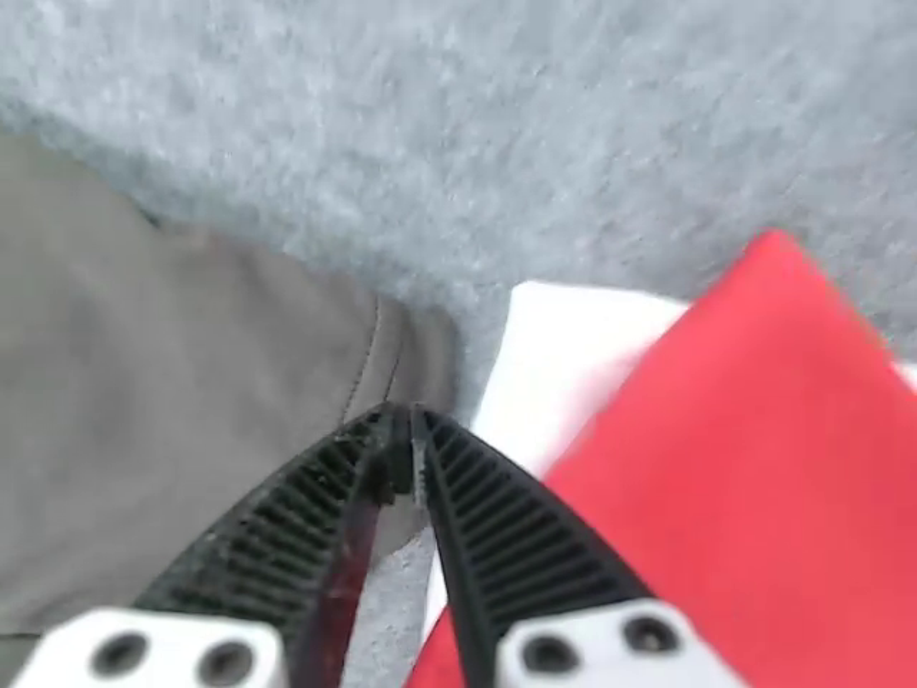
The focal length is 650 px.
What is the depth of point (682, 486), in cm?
16.0
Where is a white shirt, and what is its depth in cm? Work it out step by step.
Location: (575, 360)
Edges: (510, 307), (611, 394)
Size in pixels = √((611 - 510)² + (394 - 307)²) = 133 px
Physical size ≈ 3.4 cm
Distance from the camera = focal length · physical size / size in pixels = 650 · 3.4 / 133 = 16.6 cm
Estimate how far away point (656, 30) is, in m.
0.15
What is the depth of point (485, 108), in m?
0.15
